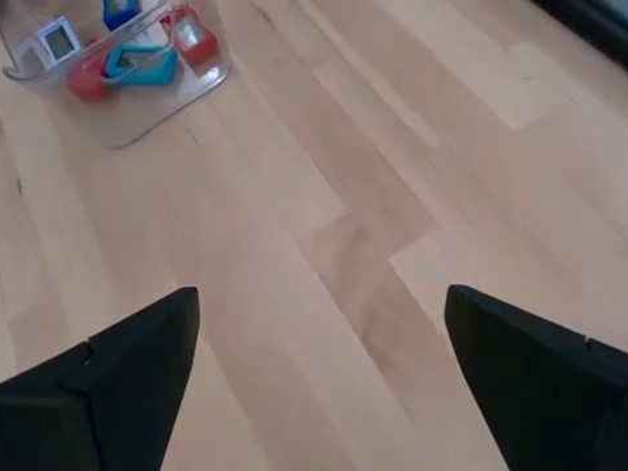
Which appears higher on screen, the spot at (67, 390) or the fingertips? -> The fingertips
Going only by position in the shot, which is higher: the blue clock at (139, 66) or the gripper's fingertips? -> The blue clock at (139, 66)
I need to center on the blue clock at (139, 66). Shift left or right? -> Left
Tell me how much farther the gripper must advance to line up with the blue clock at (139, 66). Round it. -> 0.34 m
